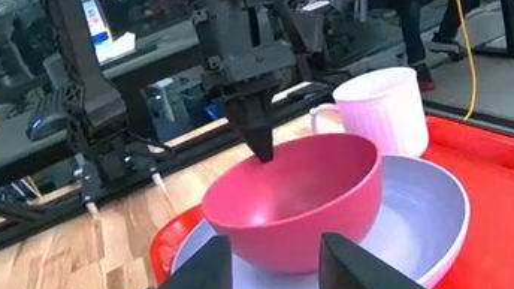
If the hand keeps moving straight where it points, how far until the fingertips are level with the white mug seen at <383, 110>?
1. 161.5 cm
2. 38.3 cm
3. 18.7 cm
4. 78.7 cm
2.

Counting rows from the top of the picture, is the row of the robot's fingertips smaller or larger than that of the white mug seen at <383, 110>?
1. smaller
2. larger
2.

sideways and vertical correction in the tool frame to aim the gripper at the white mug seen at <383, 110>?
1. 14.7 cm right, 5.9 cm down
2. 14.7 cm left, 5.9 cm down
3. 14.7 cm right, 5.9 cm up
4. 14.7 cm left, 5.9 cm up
1.

